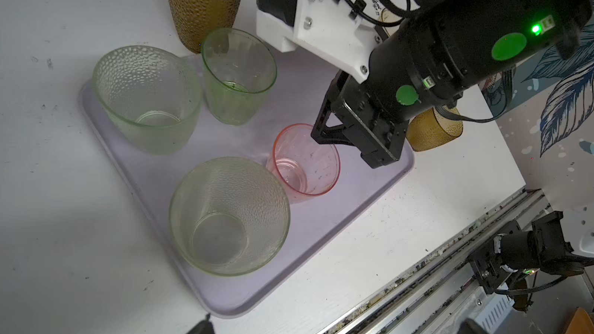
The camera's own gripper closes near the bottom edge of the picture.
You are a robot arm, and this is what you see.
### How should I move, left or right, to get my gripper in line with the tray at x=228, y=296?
left

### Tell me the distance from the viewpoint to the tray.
25.7 centimetres

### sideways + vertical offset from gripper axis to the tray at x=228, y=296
left by 10.7 centimetres / down by 12.1 centimetres

